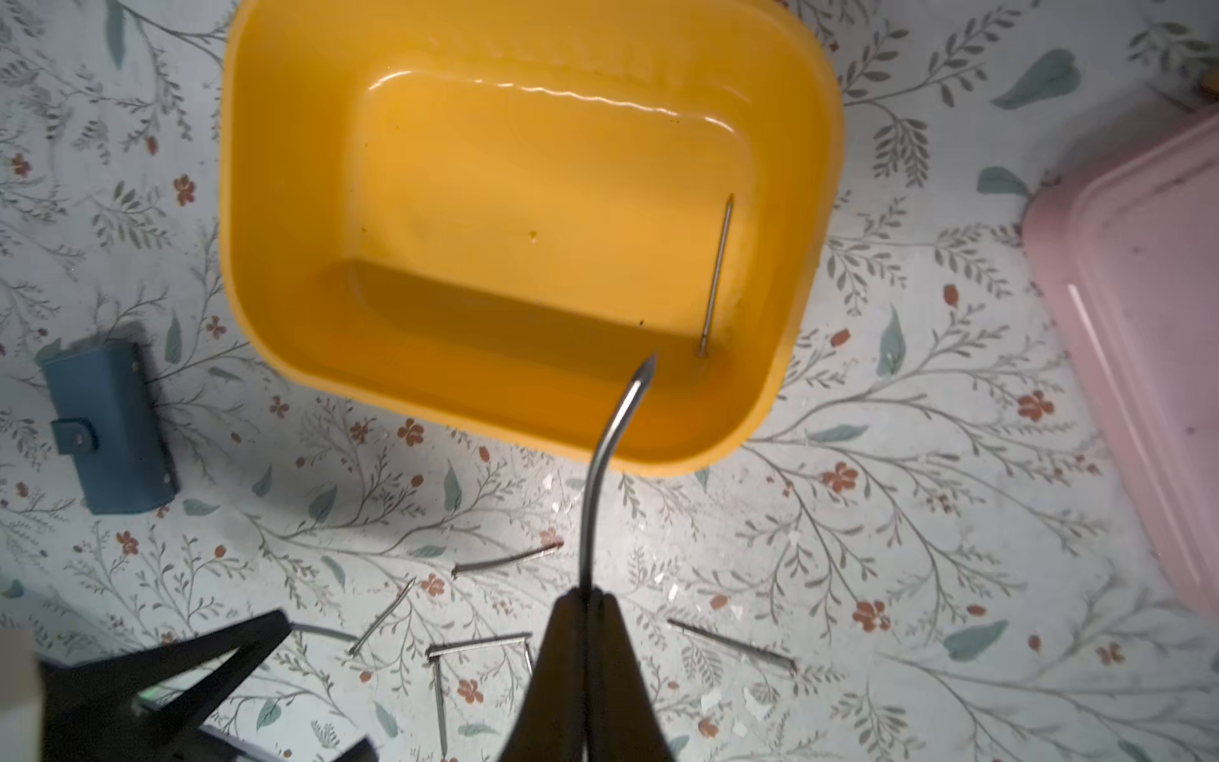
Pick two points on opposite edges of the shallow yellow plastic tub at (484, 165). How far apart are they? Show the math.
True span ~ 24.5 cm
Opposite edges: (222, 237), (822, 237)
Span in pixels = 822 - 222 = 600 px
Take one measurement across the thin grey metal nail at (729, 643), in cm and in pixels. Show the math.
True span ~ 7.5 cm
Opposite edges: (669, 623), (797, 666)
Span in pixels = sqrt((797 - 669)**2 + (666 - 623)**2) = 135 px
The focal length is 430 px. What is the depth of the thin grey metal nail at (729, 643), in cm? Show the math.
Depth = focal length * true span / span in pixels = 430 * 7.5 / 135 = 23.9 cm
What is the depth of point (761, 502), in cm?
23.4
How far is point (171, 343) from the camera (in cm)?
28.3
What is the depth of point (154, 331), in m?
0.28
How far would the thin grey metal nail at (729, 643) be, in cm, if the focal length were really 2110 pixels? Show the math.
Depth = focal length * true span / span in pixels = 2110 * 7.5 / 135 = 117.2 cm
